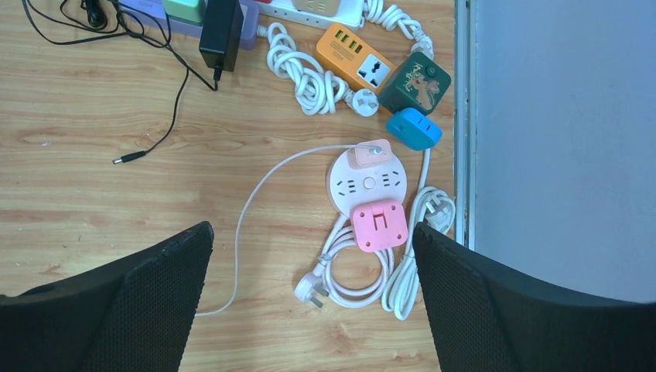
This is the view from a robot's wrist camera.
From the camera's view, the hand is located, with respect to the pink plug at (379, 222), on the left.
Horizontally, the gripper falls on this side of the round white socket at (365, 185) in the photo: left
